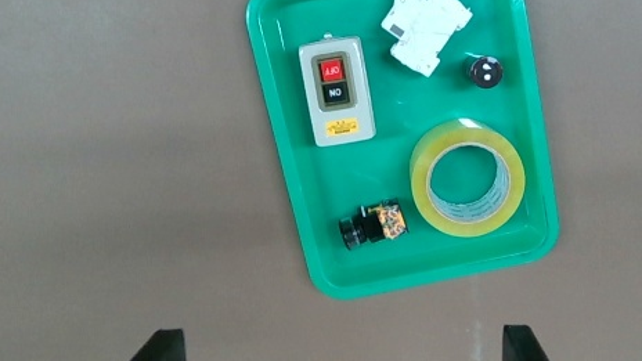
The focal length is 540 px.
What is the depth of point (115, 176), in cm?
56.4
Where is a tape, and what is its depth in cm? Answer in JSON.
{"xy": [461, 219], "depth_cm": 53.7}
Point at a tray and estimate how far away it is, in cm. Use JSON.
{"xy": [343, 0], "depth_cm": 53.2}
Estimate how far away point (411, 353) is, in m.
0.610
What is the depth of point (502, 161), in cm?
52.2
